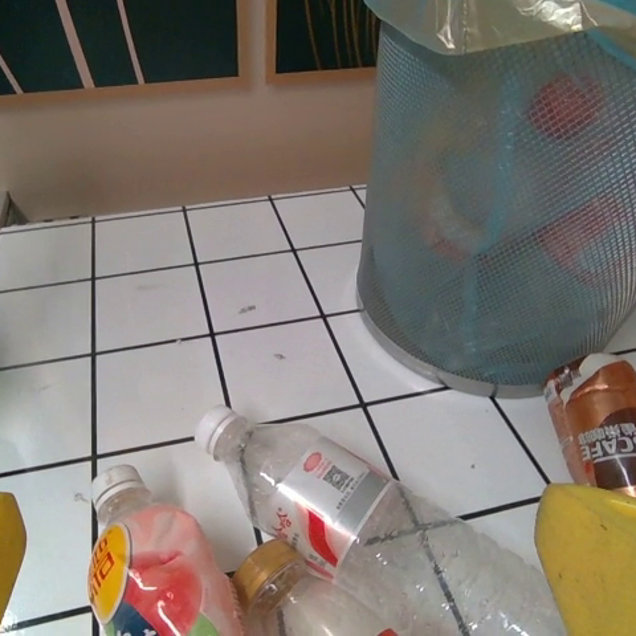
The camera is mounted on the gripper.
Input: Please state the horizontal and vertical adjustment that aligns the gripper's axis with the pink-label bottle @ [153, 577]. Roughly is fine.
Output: You'd move 6 centimeters left and 14 centimeters down.
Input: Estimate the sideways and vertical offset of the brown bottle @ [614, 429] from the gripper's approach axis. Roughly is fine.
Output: The gripper should go 21 centimeters right and 13 centimeters down.
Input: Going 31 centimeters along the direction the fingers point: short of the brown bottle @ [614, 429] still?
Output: no
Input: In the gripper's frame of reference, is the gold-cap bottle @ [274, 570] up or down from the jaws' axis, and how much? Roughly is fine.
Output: It's 16 centimeters down.
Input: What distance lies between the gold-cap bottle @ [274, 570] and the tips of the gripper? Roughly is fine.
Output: 20 centimeters from the fingertips.
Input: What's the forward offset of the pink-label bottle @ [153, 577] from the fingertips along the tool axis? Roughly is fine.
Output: 10 centimeters along the approach axis.
